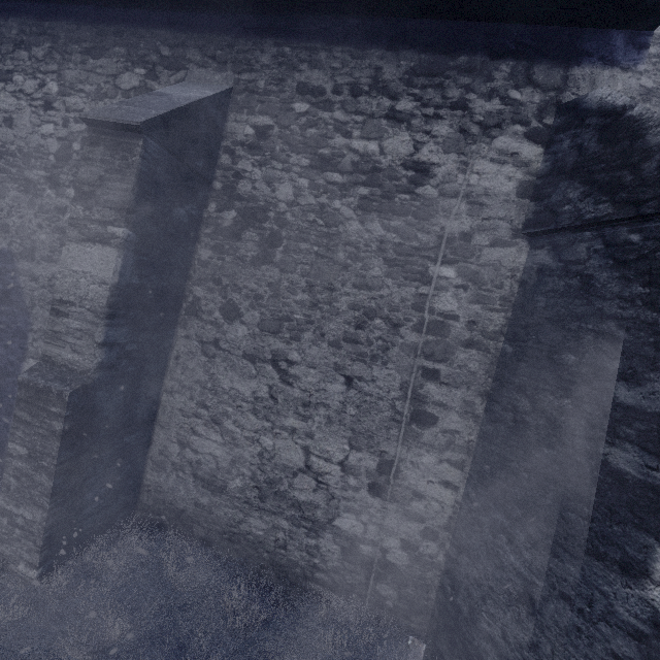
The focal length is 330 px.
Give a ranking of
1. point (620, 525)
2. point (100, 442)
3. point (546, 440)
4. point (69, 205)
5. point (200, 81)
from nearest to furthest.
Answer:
point (620, 525) → point (546, 440) → point (100, 442) → point (200, 81) → point (69, 205)

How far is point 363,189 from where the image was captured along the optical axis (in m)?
3.72

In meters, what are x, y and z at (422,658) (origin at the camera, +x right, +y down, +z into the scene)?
(0.94, 3.35, 3.37)

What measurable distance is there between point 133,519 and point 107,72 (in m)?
5.82

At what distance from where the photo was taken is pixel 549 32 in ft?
11.0

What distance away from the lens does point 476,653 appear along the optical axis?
9.95 feet

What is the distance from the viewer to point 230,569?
3.89m

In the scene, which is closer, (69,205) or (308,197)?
(308,197)

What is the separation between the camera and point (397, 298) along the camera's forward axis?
3646 millimetres

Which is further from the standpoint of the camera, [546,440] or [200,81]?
[200,81]

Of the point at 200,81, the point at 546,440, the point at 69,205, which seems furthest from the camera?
the point at 69,205

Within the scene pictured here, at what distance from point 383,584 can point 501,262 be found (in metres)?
3.74

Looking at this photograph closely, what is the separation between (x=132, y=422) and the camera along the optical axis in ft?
12.7

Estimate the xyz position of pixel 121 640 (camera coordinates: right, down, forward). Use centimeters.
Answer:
(-186, 277, 294)

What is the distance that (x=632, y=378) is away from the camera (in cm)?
236

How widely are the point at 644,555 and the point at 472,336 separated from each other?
201 cm

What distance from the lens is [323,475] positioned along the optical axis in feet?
12.5

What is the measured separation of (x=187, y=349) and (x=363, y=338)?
222 cm

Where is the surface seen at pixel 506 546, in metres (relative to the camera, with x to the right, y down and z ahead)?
(1.60, 1.95, 2.98)

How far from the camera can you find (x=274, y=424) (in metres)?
3.93

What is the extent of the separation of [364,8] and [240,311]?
364cm

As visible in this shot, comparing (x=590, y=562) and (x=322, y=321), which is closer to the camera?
(x=590, y=562)

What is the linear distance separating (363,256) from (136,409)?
10.5 feet
